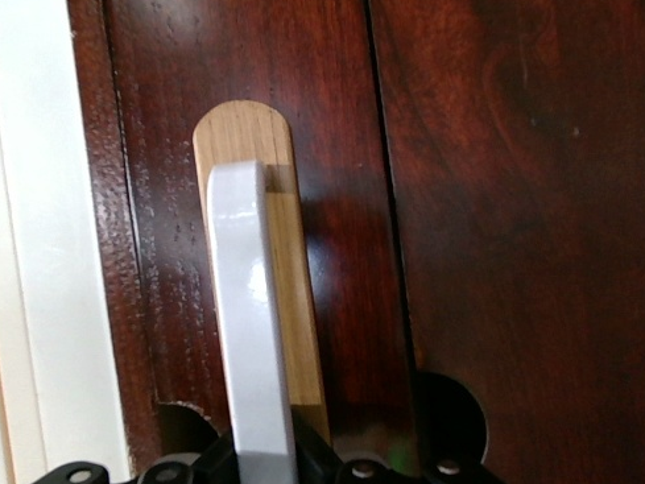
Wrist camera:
Operator: Looking at this photo, what's the depth of point (434,53)? Reply in plain English.
Robot: The camera is separated from point (434,53) by 155 mm.
Operator: Quick one: depth of point (525,92)? Reply in plain English.
Robot: Seen from the camera, point (525,92) lies at a depth of 154 mm.
Operator: So how far is point (439,92) from point (525,92)? Reply in plain English.
Robot: As the crow flies, point (439,92) to point (525,92) is 25 mm.
Operator: For this image, determine the depth of point (455,143). Reply in plain English.
Robot: The camera sees point (455,143) at a depth of 156 mm.
Operator: Depth reading at point (553,271)? Reply in plain English.
Robot: Seen from the camera, point (553,271) lies at a depth of 156 mm.
Operator: Find the distance between point (78,253) and the camera. Reply in plain English.
Robot: Point (78,253) lies at roughly 164 mm from the camera.
Operator: Compute the depth of point (565,17) in camera coordinates. Reply in plain English.
Robot: The range from the camera to point (565,17) is 153 mm.
